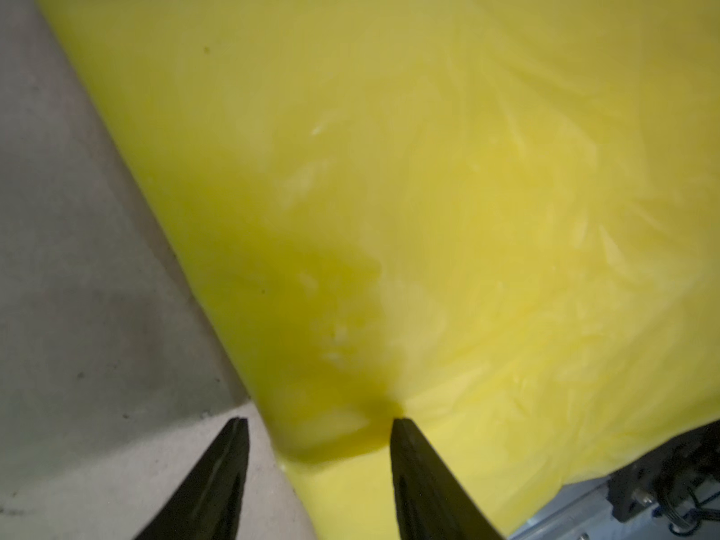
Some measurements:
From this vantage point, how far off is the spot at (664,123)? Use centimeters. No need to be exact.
10
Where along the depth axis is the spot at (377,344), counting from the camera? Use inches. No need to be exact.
4
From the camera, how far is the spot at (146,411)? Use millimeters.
87
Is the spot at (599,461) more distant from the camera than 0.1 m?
Yep.
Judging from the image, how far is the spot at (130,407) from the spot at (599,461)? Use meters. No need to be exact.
0.21
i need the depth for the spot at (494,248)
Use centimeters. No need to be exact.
9
